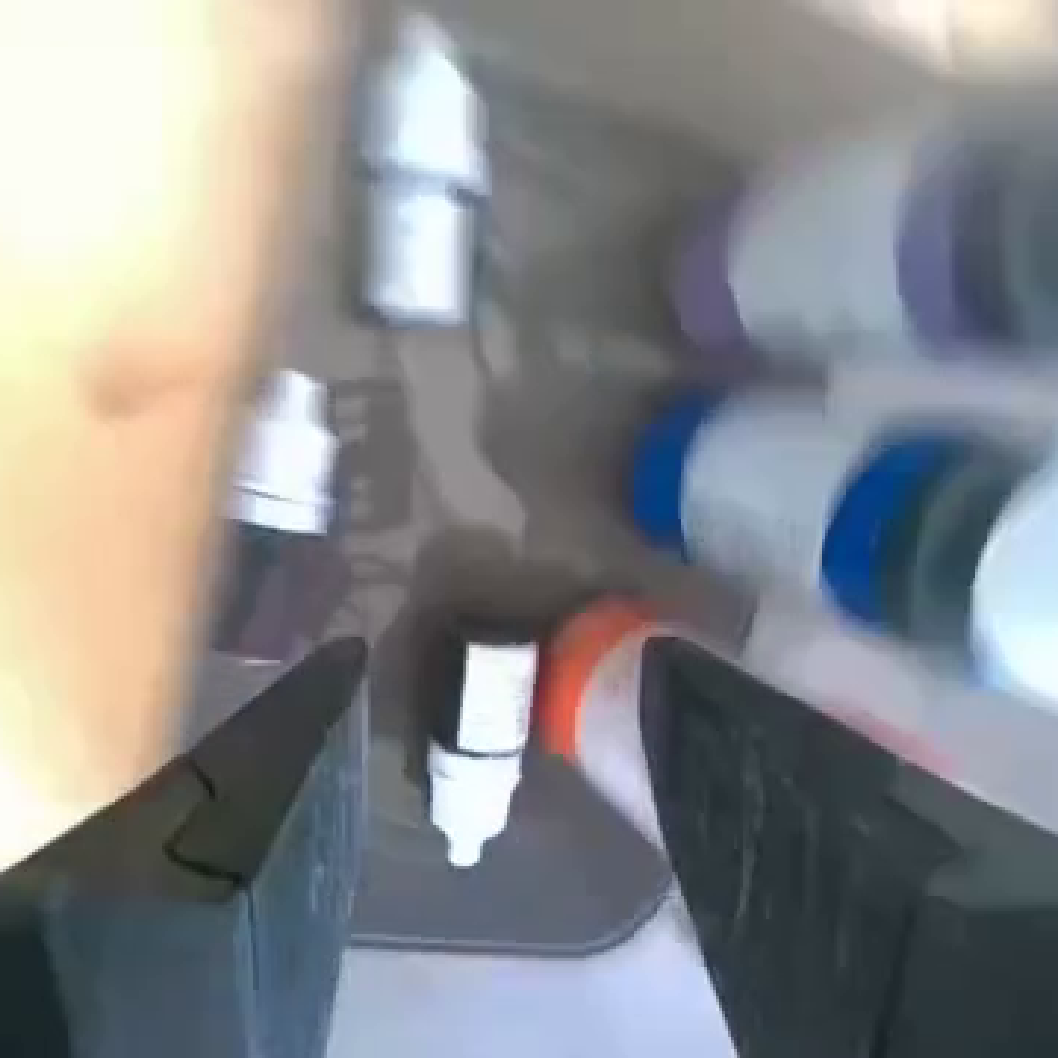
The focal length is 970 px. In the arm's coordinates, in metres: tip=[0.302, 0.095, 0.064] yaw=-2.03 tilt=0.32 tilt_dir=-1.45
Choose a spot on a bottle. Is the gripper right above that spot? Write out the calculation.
Bottle: pixel (478, 735)
Spot straight below the gripper: (343, 552)
Offset right in the image ≈ 0.022 m
Offset up in the image ≈ -0.034 m
Image right, in the arm's axes = (cos(yaw), sin(yaw)) = (cos(-2.03), sin(-2.03)) = (-0.443, -0.896)
Image up, in the arm's axes = (-sin(yaw), cos(yaw)) = (0.896, -0.443)
Move = offset right × image right + offset up × image up = 0.022 × (-0.443, -0.896) + (-0.034) × (0.896, -0.443) = (-0.040, -0.005) m
New position = tip + move = (0.302, 0.095) + (-0.040, -0.005) = (0.262, 0.090) m
Length of the move = √((-0.040)² + (-0.005)²) = 0.040 m
Lined up (within 0.02 m)? 0.040 ≥ 0.02, so no
